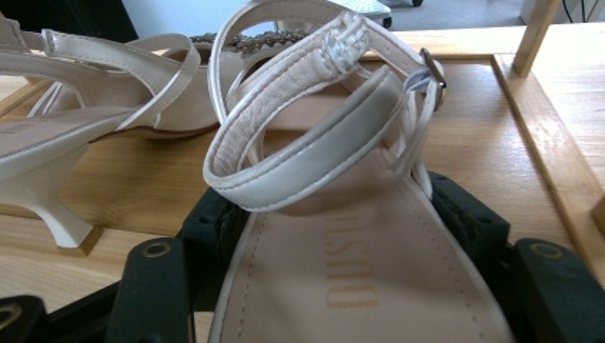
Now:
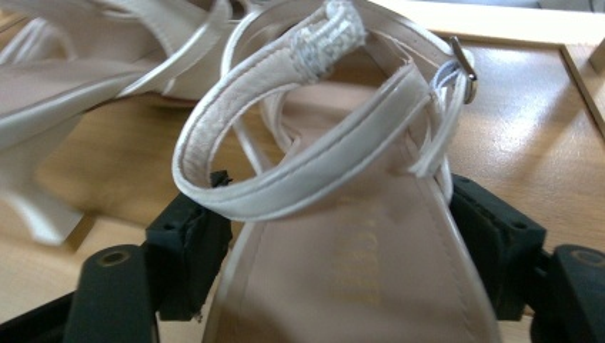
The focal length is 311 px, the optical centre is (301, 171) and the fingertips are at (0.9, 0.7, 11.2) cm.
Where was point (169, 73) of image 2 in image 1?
[154, 109]
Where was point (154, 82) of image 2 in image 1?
[144, 116]
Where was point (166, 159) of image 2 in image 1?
[160, 179]
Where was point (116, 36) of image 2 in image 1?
[116, 88]
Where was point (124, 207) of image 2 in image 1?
[128, 220]
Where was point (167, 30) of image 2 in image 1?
[150, 79]
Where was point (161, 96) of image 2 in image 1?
[152, 128]
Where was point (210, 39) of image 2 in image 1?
[183, 81]
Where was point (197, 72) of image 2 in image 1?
[177, 107]
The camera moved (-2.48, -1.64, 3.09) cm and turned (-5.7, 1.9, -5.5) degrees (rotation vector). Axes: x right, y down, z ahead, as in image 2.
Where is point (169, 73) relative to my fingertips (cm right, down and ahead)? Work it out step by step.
In image 1: (154, 109)
Lens distortion: small
Corrected for the turn = (154, 109) rotated by (5.7, -1.9, 5.5) degrees = (145, 60)
Shift in x = 145 - 169 = -24 px
Pixels from centre = 145 - 301 = -156 px
Depth = (focal length * move right - pixels from centre * move ahead) / shift = (311 * (-2.48) - (-156) * 3.09) / (-24) = (-771.28 - (-482.04)) / (-24) = -289.24 / (-24) = 12.1 cm
Right of the camera = (x - centre x) * depth / focal length = (169 - 301) * 12.1 / 311 = -5.1 cm
Down from the camera = (y - centre y) * depth / focal length = (73 - 171) * 12.1 / 311 = -3.8 cm
Offset = (right, down, depth) - fingertips = (-5.1, -3.8, 12.1) - (0.9, 0.7, 11.2) = (-6.0, -4.5, 0.9) cm
Between the fingers? no
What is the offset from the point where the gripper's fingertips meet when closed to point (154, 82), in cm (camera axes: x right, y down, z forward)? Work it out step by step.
In image 1: (144, 116)
Lens distortion: small
Corrected for the turn = (144, 116) rotated by (5.7, -1.9, 5.5) degrees = (134, 66)
Shift in x = 134 - 154 = -20 px
Pixels from centre = 134 - 301 = -167 px
Depth = (focal length * move right - pixels from centre * move ahead) / shift = (311 * (-2.48) - (-167) * 3.09) / (-20) = (-771.28 - (-516.03)) / (-20) = -255.25 / (-20) = 12.8 cm
Right of the camera = (x - centre x) * depth / focal length = (154 - 301) * 12.8 / 311 = -6.1 cm
Down from the camera = (y - centre y) * depth / focal length = (82 - 171) * 12.8 / 311 = -3.7 cm
Offset = (right, down, depth) - fingertips = (-6.1, -3.7, 12.8) - (0.9, 0.7, 11.2) = (-7.0, -4.4, 1.6) cm
Between the fingers? no
